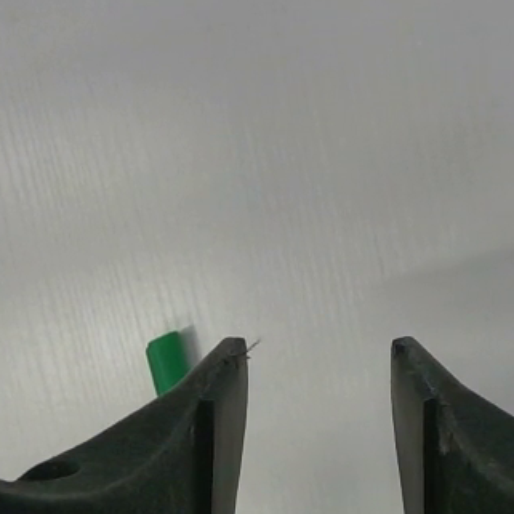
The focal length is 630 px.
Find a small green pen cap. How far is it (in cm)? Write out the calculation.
Pixel: (168, 356)
Edges: (149, 368), (187, 357)
Size in pixels = √((187 − 149)² + (368 − 357)²) = 40 px
Actual size ≈ 1.4 cm
Distance = focal length × actual size ÷ size in pixels = 630 × 1.4 ÷ 40 = 22.1 cm
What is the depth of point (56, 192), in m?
0.232
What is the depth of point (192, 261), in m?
0.225
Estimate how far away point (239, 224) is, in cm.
22.2
